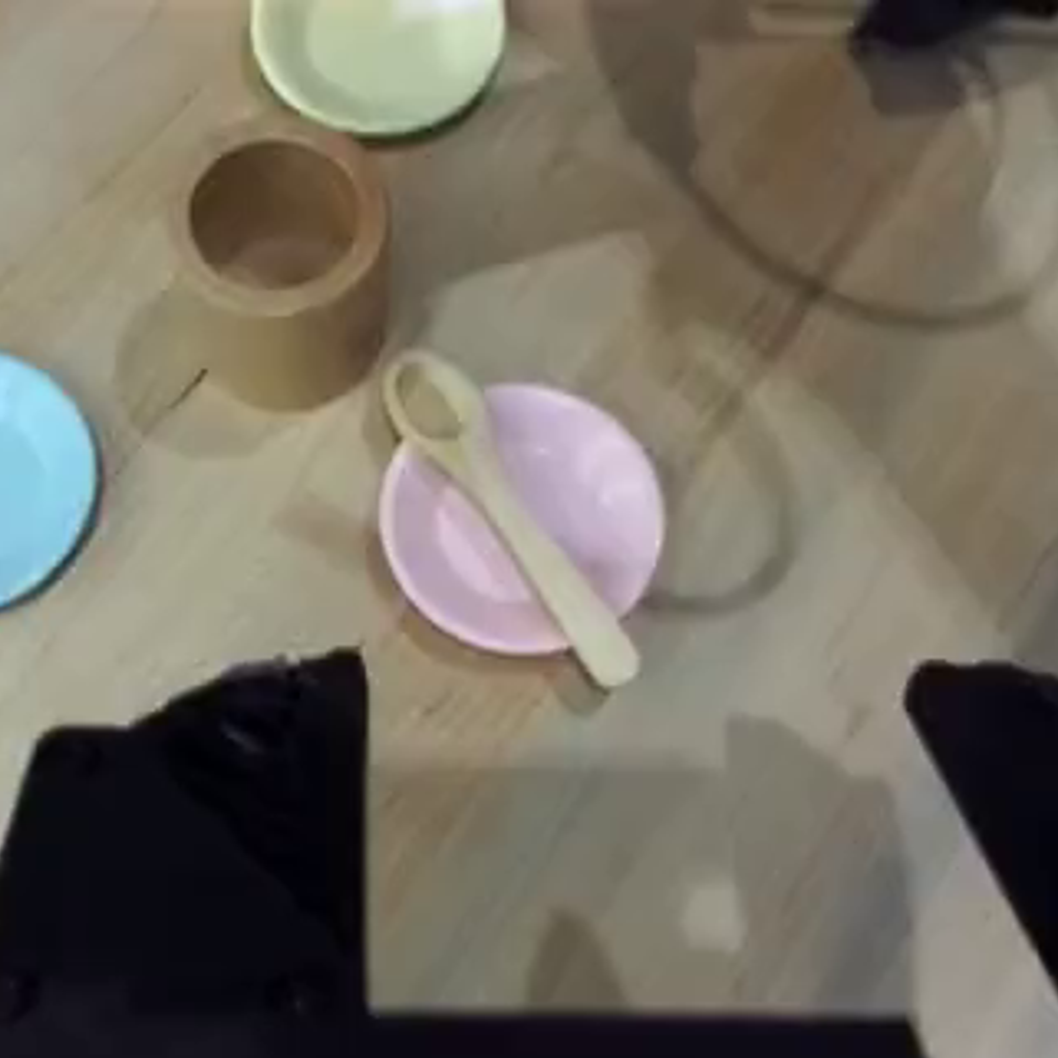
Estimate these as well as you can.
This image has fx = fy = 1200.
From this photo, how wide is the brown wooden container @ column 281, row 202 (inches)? 2.1 in
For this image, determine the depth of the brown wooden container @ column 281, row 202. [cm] 33.6 cm
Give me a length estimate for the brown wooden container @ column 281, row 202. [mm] 76 mm
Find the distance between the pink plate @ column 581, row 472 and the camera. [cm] 34.2 cm
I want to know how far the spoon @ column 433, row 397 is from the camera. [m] 0.339 m
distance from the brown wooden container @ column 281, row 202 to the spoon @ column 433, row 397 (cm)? 6.9 cm
